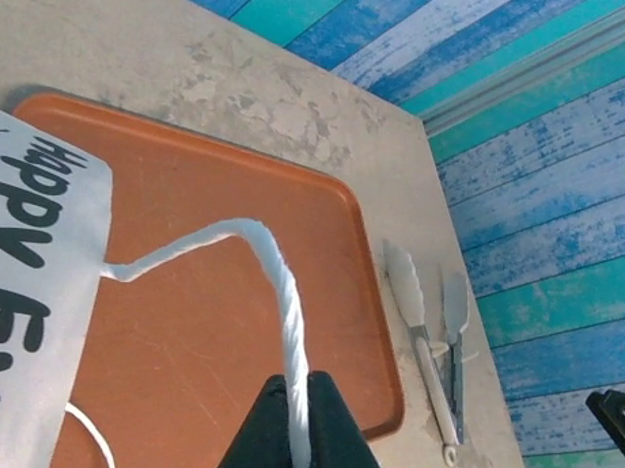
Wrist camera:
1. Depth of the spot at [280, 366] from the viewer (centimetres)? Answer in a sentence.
It's roughly 43.9 centimeters from the lens.
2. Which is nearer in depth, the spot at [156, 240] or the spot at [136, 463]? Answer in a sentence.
The spot at [136, 463] is in front.
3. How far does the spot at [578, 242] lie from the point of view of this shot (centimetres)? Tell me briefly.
About 78.5 centimeters.
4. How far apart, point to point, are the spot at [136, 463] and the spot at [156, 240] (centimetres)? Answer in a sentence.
It comes to 14.8 centimeters.
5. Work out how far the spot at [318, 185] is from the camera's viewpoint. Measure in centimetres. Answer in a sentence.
Its depth is about 57.5 centimeters.
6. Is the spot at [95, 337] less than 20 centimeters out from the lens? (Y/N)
N.
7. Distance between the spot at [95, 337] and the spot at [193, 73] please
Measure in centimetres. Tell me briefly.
Close to 26.7 centimeters.
